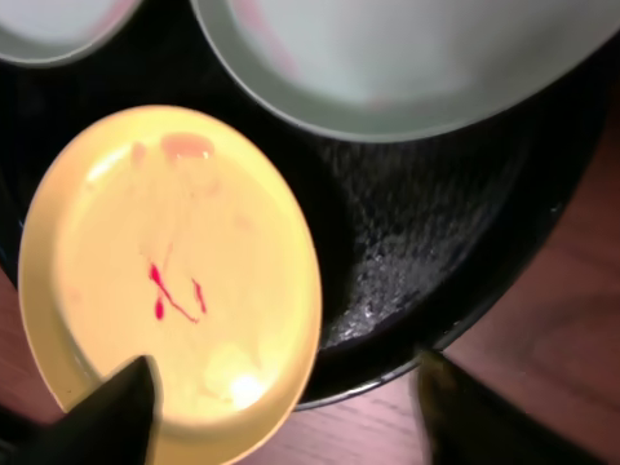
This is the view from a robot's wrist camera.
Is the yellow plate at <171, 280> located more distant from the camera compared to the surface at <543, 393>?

yes

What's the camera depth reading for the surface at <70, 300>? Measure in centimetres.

24.2 cm from the camera.

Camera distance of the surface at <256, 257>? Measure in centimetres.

Its depth is about 20.1 cm.

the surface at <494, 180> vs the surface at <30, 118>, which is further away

The surface at <30, 118> is further away.

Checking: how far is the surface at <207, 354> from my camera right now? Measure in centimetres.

It's roughly 21.7 cm from the lens.

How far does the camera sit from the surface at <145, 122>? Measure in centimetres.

Looks like 20.4 cm.

